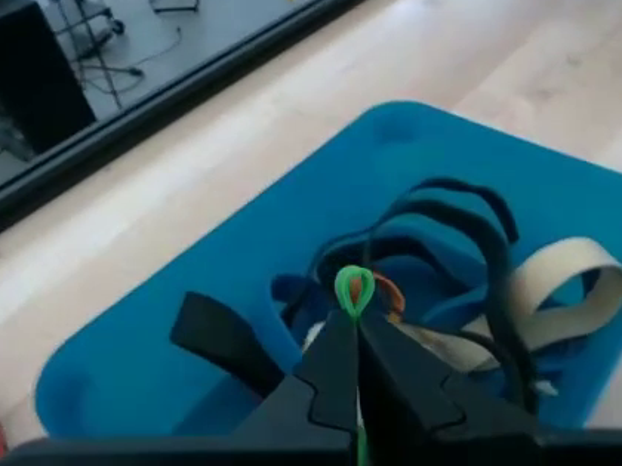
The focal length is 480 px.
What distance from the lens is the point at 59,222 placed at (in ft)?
0.93

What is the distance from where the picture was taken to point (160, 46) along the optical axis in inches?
96.10

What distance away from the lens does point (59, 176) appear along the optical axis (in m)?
0.30

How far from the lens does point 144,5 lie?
286.3 centimetres

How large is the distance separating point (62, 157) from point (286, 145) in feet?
0.47

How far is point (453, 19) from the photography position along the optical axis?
413mm

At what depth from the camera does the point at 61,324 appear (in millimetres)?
231

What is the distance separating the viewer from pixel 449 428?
0.189 feet

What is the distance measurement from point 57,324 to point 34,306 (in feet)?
0.07

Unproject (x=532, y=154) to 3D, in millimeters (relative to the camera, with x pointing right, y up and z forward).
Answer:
(85, 30, 184)

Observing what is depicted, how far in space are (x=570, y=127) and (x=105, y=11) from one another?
2.86 metres

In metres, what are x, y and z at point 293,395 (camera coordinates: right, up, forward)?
(-0.002, -0.023, 0.067)

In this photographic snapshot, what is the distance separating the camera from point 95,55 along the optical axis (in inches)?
94.49

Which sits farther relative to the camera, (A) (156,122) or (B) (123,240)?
(A) (156,122)

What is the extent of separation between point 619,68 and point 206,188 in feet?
0.97

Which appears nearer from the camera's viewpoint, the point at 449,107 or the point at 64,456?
the point at 64,456

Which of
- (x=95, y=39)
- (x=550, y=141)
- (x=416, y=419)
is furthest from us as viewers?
(x=95, y=39)

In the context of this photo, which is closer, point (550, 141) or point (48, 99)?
point (550, 141)

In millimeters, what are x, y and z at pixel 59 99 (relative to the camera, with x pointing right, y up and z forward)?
(-842, 447, 1600)

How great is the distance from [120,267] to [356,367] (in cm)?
20.7

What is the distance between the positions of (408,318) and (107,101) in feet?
7.17

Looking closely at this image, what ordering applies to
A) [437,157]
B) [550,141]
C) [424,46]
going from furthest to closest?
[424,46] > [550,141] > [437,157]

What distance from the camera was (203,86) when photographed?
35.8 cm
